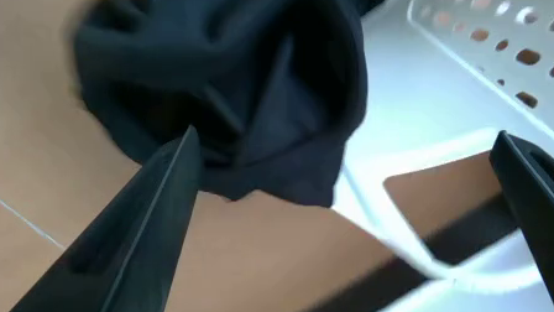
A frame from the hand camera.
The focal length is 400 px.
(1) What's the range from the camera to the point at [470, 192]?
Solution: Somewhere near 709 millimeters.
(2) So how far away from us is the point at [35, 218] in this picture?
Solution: Approximately 624 millimeters.
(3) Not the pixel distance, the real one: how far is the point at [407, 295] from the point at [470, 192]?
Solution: About 227 millimeters.
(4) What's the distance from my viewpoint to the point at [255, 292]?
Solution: It's roughly 769 millimeters from the lens.
